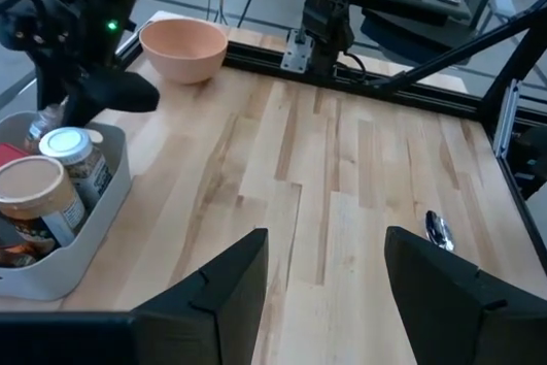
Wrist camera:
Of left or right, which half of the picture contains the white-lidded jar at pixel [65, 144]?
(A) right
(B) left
(B)
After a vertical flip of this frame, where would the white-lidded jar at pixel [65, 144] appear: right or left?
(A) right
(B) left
(B)
